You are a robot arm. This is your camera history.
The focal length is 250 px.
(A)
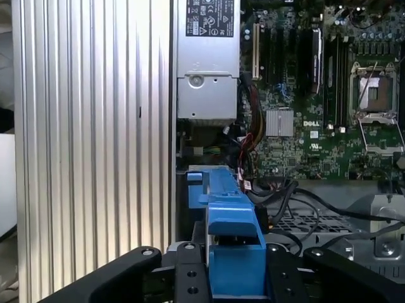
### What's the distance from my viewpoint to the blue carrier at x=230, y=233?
Around 4.2 inches.

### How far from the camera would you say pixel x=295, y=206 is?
Around 16.8 inches.

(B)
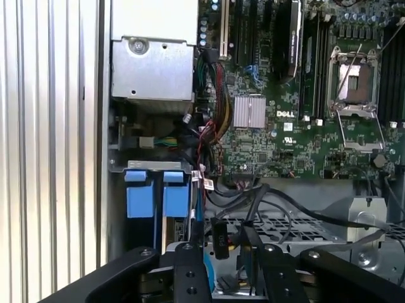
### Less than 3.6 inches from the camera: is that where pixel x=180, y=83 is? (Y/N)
N.

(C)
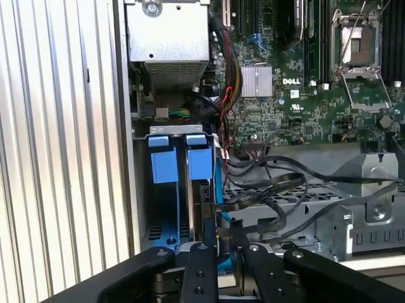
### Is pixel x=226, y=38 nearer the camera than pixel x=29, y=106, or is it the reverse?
Pixel x=226, y=38.

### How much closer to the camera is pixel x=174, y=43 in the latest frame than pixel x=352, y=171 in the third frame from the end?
8.6 inches.

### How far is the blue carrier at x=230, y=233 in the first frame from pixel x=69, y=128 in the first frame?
Around 15.9 inches.

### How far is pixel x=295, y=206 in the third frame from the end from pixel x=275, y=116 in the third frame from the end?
Around 6.2 inches.

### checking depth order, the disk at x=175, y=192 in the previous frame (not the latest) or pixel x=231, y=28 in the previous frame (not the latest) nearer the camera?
The disk at x=175, y=192 in the previous frame (not the latest).

